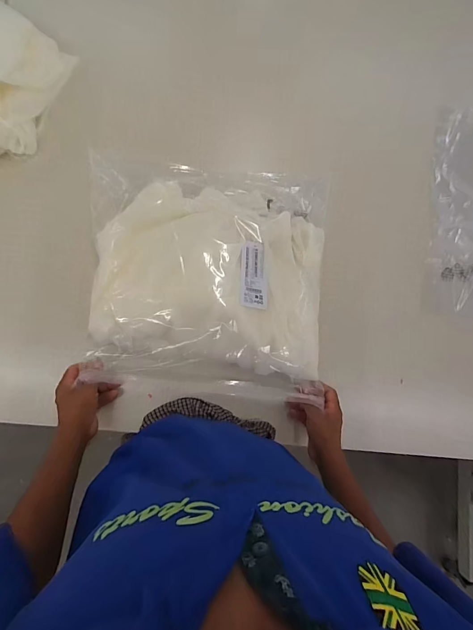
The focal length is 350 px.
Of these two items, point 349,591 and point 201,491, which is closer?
point 349,591

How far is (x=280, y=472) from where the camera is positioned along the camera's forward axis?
35.9 centimetres

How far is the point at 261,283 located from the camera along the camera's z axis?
0.604 metres

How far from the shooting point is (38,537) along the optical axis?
0.412 metres

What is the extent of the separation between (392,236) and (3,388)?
77.4 centimetres

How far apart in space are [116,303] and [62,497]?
280 mm

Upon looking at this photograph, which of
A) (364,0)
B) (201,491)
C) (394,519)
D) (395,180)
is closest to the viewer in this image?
(201,491)

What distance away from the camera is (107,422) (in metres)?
0.597

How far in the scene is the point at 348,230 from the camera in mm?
713

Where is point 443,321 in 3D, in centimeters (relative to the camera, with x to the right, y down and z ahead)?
(41.4, 1.2, 69.5)

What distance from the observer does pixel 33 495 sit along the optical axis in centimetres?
42.4

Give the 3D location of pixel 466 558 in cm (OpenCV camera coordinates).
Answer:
(78.0, 82.9, 118.1)

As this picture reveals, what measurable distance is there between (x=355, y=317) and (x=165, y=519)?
539mm

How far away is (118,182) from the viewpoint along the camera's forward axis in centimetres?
61.4

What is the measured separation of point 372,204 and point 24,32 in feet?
2.305

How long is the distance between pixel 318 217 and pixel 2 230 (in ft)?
1.912

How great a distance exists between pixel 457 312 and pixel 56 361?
771mm

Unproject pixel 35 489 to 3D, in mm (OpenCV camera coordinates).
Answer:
(-248, 215, 428)

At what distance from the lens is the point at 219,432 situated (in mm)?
440

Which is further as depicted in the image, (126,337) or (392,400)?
(392,400)

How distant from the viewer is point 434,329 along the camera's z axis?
0.692 m

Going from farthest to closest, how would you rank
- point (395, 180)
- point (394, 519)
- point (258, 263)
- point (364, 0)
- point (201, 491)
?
point (364, 0) > point (394, 519) > point (395, 180) > point (258, 263) > point (201, 491)
